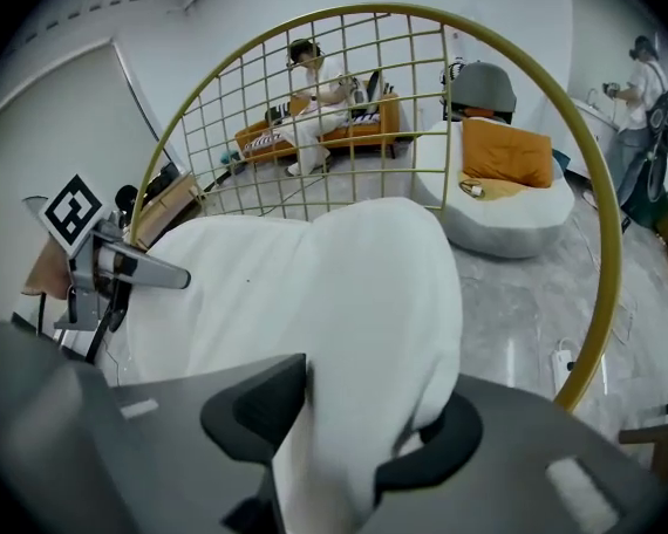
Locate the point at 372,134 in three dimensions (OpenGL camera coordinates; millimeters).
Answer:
(297, 1078, -1220)

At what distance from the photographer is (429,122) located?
139.4 cm

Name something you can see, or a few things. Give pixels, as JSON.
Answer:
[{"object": "chair", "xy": [599, 326]}]

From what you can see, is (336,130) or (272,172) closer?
(336,130)

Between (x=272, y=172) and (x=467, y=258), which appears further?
(x=272, y=172)

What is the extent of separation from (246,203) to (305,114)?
959 millimetres

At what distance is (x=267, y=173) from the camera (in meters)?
1.815

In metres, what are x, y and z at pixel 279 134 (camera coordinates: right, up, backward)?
(-0.547, 1.314, -1.485)

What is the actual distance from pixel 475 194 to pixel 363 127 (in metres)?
1.046

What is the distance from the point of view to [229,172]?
2.210m

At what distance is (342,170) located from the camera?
4.675ft

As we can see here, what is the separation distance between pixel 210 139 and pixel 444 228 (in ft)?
9.301

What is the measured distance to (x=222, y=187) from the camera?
6.566ft

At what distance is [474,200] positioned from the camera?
2.046 ft

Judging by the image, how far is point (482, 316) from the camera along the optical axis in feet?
1.741

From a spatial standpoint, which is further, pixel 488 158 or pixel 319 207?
pixel 319 207

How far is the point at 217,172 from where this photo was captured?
6.741 ft

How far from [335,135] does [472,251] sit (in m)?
1.398
